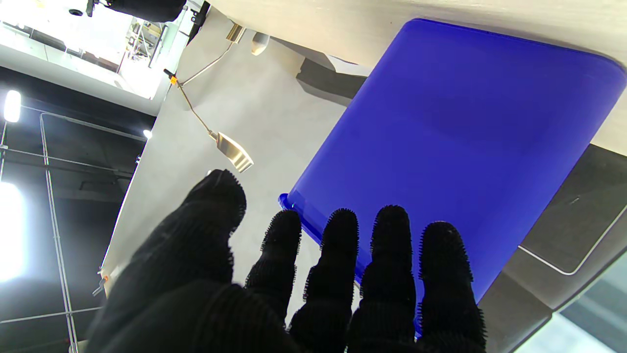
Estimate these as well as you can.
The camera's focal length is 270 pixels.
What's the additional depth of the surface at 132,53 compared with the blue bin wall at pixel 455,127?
456.8 cm behind.
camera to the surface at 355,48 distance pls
45.3 cm, roughly.
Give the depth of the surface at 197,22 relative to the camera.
It's roughly 91.0 cm from the lens.
